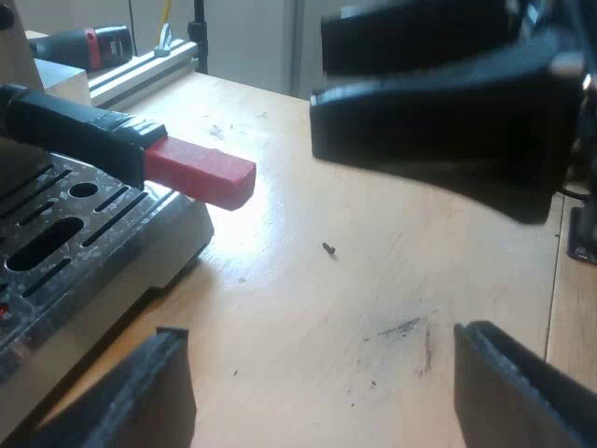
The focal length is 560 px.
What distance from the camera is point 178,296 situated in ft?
1.296

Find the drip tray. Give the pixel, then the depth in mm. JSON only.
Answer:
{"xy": [75, 252], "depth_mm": 341}

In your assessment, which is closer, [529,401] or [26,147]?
[529,401]

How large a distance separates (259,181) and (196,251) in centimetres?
13.5

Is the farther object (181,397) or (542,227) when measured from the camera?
(542,227)

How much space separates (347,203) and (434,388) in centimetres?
20.5

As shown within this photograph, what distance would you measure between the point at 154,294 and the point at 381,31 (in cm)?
24.6

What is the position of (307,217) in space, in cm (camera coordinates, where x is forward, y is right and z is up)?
(48.5, 0.1, 1.7)

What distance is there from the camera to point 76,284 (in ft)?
1.044

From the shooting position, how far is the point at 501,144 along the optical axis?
6.37 inches

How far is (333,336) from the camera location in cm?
37.7

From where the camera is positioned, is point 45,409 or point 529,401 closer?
point 529,401

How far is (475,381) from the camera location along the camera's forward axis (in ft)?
0.345

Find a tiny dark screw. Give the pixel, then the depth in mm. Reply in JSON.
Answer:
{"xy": [328, 248], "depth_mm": 452}

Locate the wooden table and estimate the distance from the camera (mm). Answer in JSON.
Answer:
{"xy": [373, 280], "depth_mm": 426}

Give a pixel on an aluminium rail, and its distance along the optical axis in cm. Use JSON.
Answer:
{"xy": [140, 70], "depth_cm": 65.3}

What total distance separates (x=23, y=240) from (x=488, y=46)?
0.932 feet

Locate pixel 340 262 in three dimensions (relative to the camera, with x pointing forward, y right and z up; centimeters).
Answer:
(44.1, 2.7, -1.9)

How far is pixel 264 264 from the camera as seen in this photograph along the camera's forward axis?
0.431 meters

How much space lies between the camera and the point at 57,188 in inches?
15.64

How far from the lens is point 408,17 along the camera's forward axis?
22.4 cm
